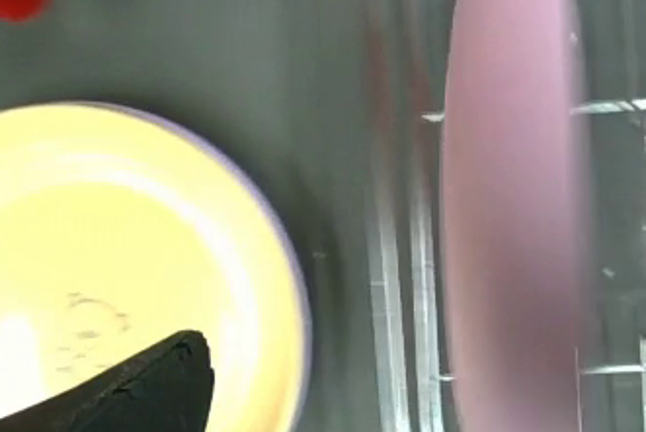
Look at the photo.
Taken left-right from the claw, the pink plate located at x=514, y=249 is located 17 mm to the right.
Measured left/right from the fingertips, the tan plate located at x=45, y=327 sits 169 mm to the left.
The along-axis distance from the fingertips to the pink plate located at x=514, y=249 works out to 15 mm.
